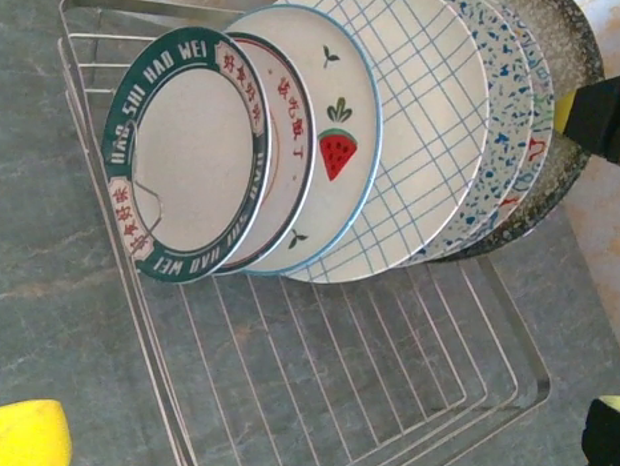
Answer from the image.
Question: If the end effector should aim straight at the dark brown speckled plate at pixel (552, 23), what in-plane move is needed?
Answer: 18.0cm to the right / 4.1cm up

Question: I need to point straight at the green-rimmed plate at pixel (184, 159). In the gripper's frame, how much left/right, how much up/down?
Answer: 10.2cm to the left / 4.7cm down

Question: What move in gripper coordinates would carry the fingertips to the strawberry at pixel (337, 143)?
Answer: 0.9cm to the right / 3.5cm down / 29.7cm forward

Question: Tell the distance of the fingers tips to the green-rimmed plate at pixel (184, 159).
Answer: 31.7cm

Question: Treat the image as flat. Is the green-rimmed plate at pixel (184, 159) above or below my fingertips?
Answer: above

